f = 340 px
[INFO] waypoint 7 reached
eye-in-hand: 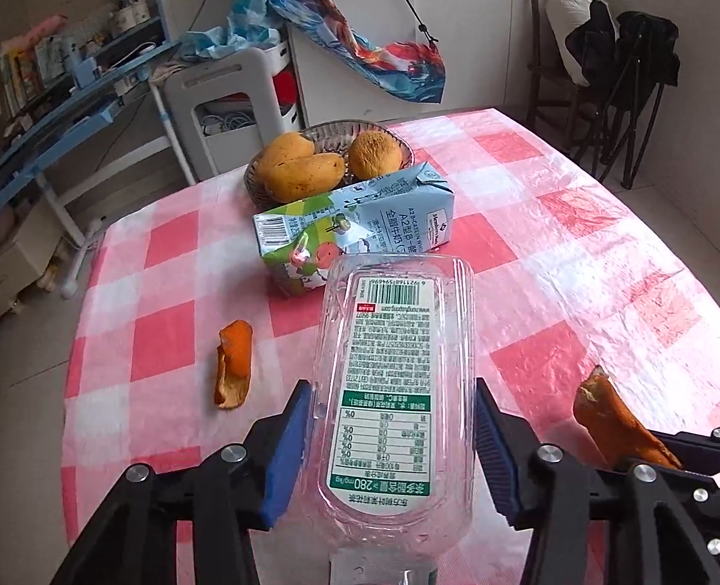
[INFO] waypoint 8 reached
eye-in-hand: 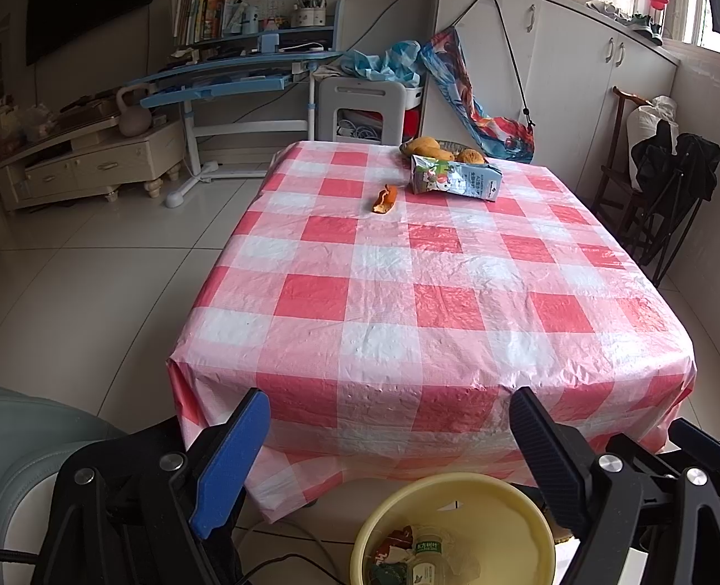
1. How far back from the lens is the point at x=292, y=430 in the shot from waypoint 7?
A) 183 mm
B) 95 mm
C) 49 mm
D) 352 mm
B)
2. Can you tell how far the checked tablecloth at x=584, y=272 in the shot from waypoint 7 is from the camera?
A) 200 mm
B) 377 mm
A)
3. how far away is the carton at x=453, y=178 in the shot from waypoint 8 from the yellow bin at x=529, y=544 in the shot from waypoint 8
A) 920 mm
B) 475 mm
B)
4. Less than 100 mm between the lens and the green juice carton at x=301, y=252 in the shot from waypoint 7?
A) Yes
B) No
B)
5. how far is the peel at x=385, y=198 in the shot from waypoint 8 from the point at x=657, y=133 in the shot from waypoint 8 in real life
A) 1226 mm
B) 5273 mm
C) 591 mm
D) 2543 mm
A)
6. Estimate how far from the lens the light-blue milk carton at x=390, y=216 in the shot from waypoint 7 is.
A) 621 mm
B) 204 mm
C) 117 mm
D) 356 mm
B)
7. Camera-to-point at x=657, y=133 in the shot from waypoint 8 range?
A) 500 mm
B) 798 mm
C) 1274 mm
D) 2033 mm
B)
